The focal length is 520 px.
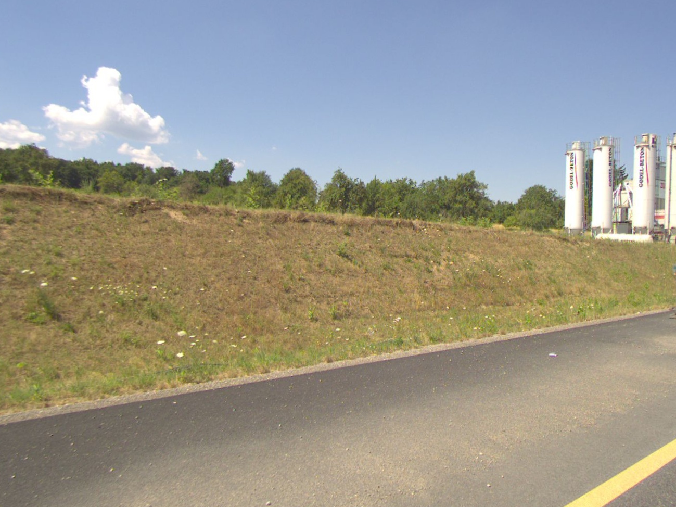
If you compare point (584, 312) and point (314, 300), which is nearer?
point (314, 300)

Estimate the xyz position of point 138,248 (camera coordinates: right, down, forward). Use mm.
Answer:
(-4435, -106, 11653)

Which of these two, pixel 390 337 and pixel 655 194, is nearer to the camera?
pixel 390 337

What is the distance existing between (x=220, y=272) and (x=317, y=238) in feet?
12.6

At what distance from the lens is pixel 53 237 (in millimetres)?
10794

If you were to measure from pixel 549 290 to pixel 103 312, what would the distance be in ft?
48.9

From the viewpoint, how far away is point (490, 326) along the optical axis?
12.1 m

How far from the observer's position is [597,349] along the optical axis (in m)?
8.51

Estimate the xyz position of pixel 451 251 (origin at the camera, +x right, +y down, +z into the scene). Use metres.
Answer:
(4.12, -0.06, 18.50)

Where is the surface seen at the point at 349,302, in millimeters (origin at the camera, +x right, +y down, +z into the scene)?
(296, 1185, 13023)

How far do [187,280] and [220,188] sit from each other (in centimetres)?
384

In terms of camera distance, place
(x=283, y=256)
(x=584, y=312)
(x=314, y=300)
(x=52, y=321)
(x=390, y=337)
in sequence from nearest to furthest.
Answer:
(x=52, y=321), (x=390, y=337), (x=314, y=300), (x=283, y=256), (x=584, y=312)

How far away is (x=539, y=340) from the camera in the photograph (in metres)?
9.58

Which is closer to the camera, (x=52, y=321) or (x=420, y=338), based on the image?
(x=52, y=321)

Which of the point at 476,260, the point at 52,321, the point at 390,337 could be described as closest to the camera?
the point at 52,321

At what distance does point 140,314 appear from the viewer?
9860 mm

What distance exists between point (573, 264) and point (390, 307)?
1277 cm

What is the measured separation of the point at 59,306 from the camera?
30.6ft

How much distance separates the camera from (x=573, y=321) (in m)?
13.2

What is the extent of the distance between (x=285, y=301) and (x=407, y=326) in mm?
3016

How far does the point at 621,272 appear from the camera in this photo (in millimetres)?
24724

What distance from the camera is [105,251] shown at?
36.5 feet

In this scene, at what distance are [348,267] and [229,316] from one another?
462 cm
